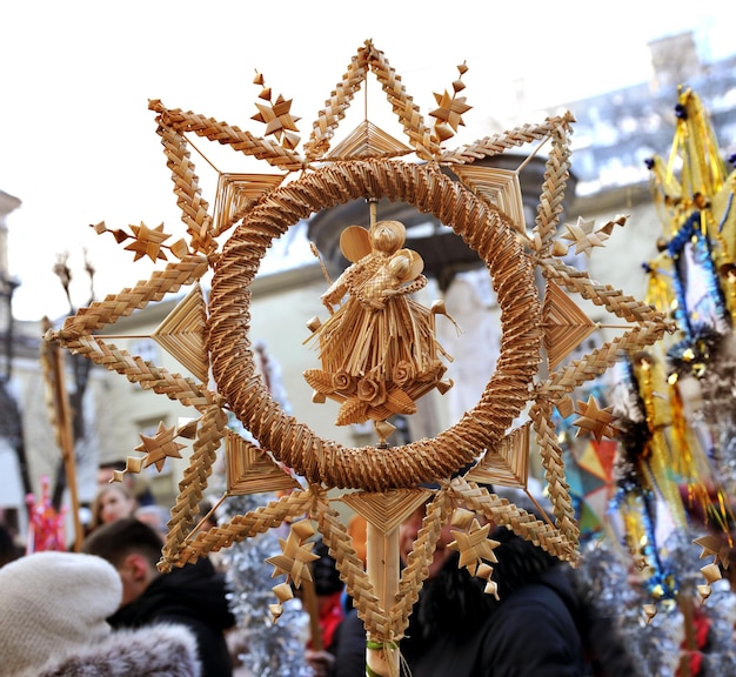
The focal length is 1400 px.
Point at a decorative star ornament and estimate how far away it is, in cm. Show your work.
Position in the image: (295, 440)
Edge pixels: (258, 82), (488, 590)
Size in the image = sqrt((488 - 258)^2 + (590 - 82)^2) = 558 px
Physical size ≈ 76.3 cm
Distance from the camera = focal length * physical size / size in the image = 1400 * 76.3 / 558 = 191.4 cm
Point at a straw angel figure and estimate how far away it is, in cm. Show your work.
Position in the image: (377, 329)
Edge pixels: (373, 419), (382, 221)
Size in the image = sqrt((382 - 373)^2 + (419 - 221)^2) = 198 px
Physical size ≈ 27.6 cm
Distance from the camera = focal length * physical size / size in the image = 1400 * 27.6 / 198 = 195.2 cm
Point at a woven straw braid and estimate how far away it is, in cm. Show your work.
Position in the image: (369, 457)
Edge pixels: (221, 391), (529, 262)
Size in the image = sqrt((529 - 221)^2 + (391 - 262)^2) = 334 px
Physical size ≈ 45.6 cm
Distance from the camera = focal length * physical size / size in the image = 1400 * 45.6 / 334 = 191.1 cm
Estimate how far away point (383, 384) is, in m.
1.937
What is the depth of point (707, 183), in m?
2.602
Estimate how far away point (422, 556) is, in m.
1.871
